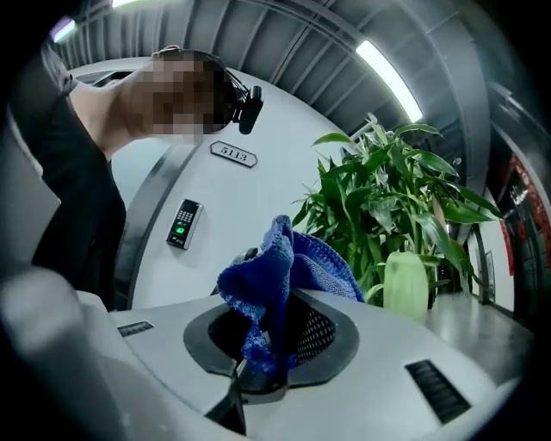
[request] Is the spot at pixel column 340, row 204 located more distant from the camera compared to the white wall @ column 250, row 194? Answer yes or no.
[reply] No.
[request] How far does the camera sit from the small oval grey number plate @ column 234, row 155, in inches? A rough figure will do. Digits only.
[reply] 25
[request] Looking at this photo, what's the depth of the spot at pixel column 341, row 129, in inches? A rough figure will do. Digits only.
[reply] 63
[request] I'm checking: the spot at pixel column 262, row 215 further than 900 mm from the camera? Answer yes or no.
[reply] No.
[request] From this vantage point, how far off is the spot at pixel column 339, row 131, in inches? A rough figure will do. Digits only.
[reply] 60
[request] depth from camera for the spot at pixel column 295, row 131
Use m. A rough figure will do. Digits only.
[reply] 0.97
